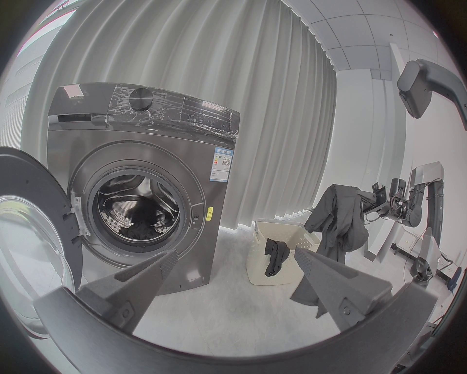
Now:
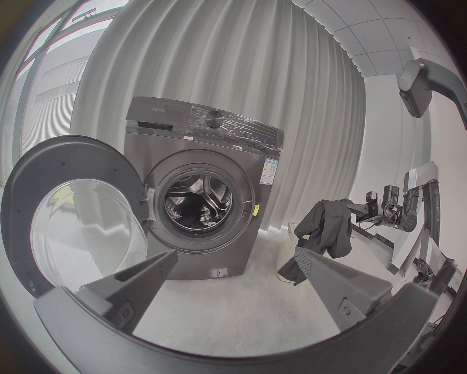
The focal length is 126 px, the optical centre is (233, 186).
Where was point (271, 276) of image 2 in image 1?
[241, 281]
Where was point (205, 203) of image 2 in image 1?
[158, 206]
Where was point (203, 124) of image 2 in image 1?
[126, 107]
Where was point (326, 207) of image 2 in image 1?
moved
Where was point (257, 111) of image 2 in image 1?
[216, 98]
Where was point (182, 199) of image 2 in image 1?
[133, 203]
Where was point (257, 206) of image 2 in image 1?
[211, 209]
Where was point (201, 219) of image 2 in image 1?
[156, 225]
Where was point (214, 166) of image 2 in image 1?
[146, 162]
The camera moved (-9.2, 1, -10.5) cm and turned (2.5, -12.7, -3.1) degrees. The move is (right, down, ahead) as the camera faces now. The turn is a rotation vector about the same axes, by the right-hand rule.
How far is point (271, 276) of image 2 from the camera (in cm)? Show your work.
In image 1: (241, 281)
Lens distortion: too large to triangulate
Depth by eye ~ 71.2 cm
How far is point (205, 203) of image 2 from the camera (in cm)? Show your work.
In image 1: (158, 206)
Lens distortion: too large to triangulate
Depth by eye ~ 81.5 cm
